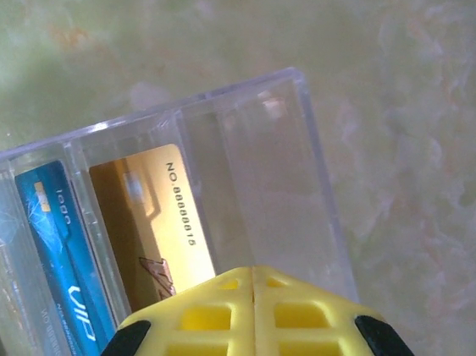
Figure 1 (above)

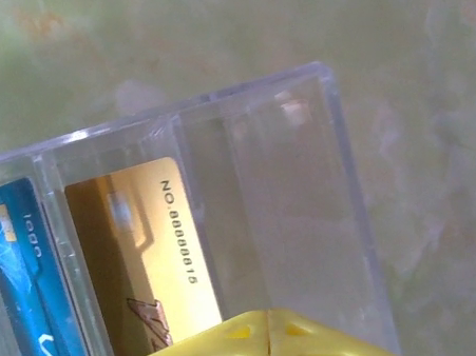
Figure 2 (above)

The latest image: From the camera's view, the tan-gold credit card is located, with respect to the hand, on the left.
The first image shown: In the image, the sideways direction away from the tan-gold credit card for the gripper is right.
